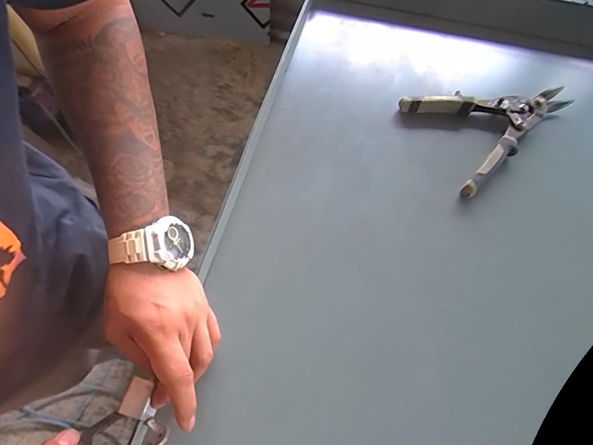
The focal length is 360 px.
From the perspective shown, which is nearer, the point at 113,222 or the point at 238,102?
the point at 113,222

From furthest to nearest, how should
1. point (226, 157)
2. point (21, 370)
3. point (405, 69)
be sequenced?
1. point (226, 157)
2. point (405, 69)
3. point (21, 370)

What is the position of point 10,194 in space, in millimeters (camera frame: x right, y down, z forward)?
(-223, -22, 282)

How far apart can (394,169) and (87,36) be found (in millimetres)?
349

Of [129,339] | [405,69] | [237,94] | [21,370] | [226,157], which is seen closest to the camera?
[129,339]

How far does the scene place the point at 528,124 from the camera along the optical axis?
0.467 meters

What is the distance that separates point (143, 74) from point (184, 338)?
0.245m

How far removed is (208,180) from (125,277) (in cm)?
113.4

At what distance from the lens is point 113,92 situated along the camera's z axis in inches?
12.63

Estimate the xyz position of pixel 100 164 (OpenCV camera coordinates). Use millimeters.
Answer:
(-180, -53, 332)

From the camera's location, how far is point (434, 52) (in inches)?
25.07

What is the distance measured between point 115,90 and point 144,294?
181 mm

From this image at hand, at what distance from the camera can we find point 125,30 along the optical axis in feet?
1.053

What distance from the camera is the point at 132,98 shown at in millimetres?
333

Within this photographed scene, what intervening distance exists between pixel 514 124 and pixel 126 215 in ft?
1.536

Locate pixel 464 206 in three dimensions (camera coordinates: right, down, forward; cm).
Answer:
(20.1, -1.9, 43.5)

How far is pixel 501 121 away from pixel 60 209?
0.573 meters

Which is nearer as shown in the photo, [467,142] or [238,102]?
[467,142]

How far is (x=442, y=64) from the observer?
2.189 feet

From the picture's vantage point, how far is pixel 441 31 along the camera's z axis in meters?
0.563

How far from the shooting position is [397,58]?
69.1cm

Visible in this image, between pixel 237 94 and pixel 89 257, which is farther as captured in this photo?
pixel 237 94

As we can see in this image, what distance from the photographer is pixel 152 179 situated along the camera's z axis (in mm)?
347
